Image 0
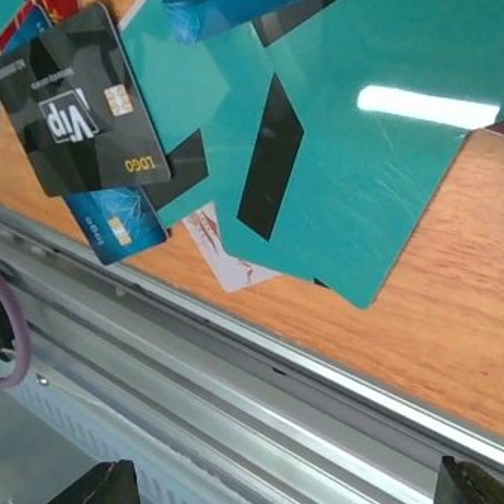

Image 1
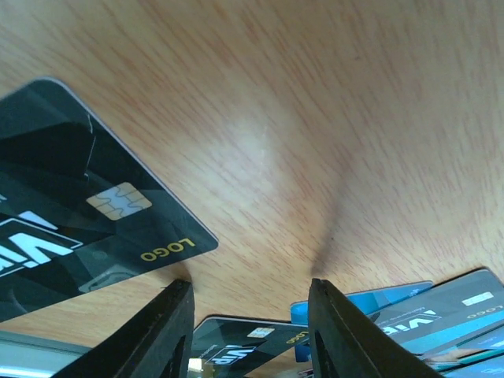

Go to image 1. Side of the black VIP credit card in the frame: left.
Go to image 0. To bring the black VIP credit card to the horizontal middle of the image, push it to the right.
